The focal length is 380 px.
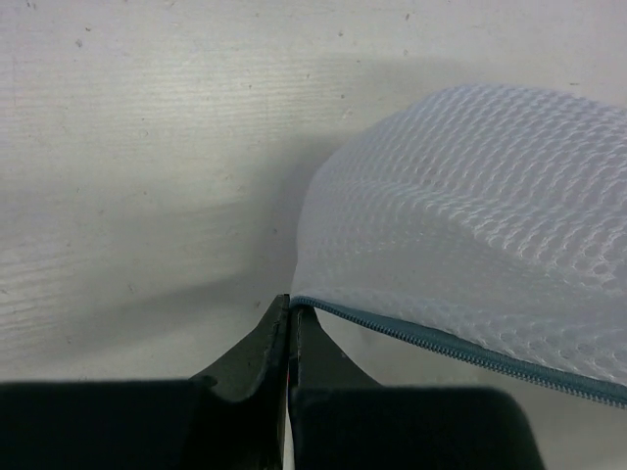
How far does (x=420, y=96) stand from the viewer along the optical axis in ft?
0.73

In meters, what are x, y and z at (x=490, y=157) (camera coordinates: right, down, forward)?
(0.060, -0.028, 0.133)

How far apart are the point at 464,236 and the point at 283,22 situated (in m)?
0.13

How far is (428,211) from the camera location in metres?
0.13

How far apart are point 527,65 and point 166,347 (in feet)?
0.93

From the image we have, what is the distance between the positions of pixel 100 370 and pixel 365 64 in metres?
0.20

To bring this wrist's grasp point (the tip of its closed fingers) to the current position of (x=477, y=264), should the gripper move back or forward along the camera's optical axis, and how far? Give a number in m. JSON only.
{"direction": "back", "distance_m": 0.025}

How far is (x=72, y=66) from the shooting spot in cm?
14.7

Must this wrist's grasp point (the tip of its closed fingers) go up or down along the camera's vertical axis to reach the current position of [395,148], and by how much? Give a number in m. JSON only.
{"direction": "up", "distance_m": 0.060}

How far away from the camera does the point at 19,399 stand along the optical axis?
0.03 metres

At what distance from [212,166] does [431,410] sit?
0.538ft

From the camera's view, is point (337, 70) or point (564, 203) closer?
point (564, 203)

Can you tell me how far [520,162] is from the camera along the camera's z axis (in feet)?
0.42

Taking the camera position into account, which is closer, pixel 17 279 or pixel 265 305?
pixel 17 279

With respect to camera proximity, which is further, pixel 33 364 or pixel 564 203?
pixel 33 364

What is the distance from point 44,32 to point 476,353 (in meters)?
0.19

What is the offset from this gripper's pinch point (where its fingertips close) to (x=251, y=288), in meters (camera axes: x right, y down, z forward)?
(-0.027, 0.001, 0.049)

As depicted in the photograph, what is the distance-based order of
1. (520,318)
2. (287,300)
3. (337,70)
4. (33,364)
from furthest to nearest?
(337,70) > (33,364) > (287,300) > (520,318)

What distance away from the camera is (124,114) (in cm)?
15.8

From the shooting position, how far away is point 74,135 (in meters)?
0.15

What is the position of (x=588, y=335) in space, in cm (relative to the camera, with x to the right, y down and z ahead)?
(7.5, 2.7, 10.5)

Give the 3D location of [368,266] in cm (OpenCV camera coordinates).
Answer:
(1.8, 1.0, 13.8)

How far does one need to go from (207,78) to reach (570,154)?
14.7 centimetres

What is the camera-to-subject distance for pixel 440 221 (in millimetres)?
131

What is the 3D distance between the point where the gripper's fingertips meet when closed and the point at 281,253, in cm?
5.6

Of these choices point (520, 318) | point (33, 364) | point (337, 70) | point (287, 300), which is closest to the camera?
point (520, 318)

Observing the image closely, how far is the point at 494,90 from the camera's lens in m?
0.14
